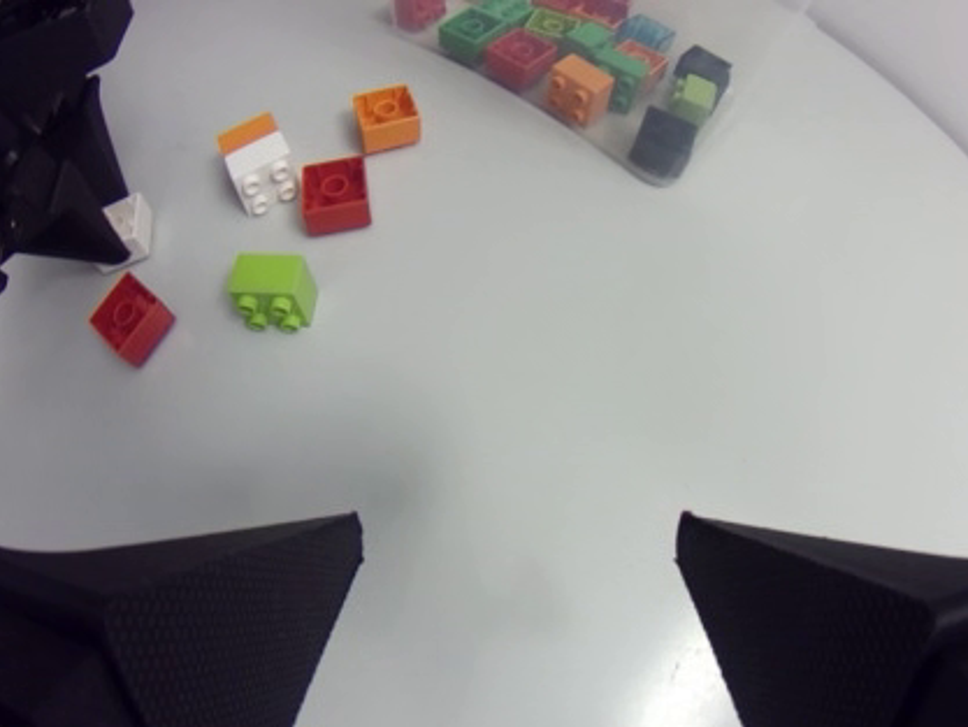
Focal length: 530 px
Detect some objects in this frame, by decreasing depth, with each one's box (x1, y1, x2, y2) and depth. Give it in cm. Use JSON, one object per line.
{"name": "green toy block", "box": [439, 7, 511, 65], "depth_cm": 26.7}
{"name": "red toy block", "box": [485, 28, 557, 91], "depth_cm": 26.0}
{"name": "orange toy block", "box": [548, 56, 615, 128], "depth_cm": 25.3}
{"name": "orange toy block", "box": [353, 86, 420, 153], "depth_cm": 24.6}
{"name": "red toy block", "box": [299, 156, 371, 235], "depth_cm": 22.5}
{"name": "green toy block", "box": [525, 9, 580, 44], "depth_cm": 22.3}
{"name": "orange toy block", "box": [218, 111, 279, 156], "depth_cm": 22.1}
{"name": "green toy block", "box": [594, 49, 650, 114], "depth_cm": 22.0}
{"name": "green toy block", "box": [559, 21, 615, 63], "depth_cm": 21.8}
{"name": "clear plastic container", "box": [392, 0, 794, 186], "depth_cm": 21.8}
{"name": "green toy block", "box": [669, 74, 717, 128], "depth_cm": 21.0}
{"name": "green toy block", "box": [227, 253, 318, 332], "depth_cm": 19.4}
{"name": "red toy block", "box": [91, 272, 174, 367], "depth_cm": 19.1}

